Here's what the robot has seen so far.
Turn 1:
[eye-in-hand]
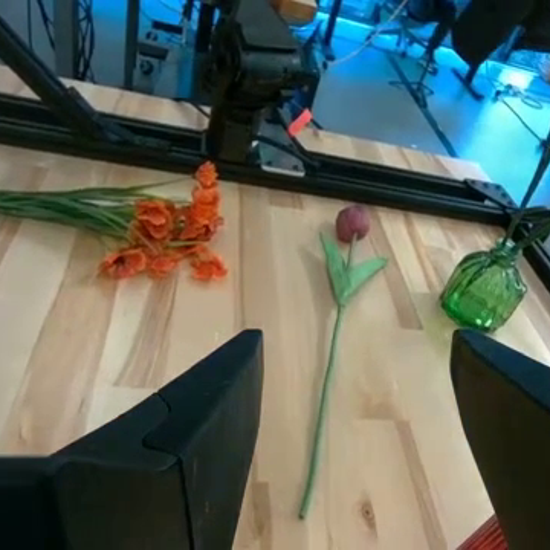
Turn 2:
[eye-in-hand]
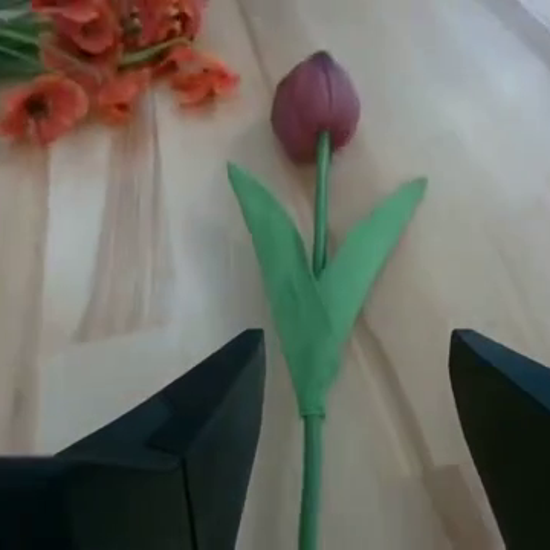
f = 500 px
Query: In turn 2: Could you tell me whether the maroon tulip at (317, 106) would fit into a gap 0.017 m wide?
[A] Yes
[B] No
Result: [B]
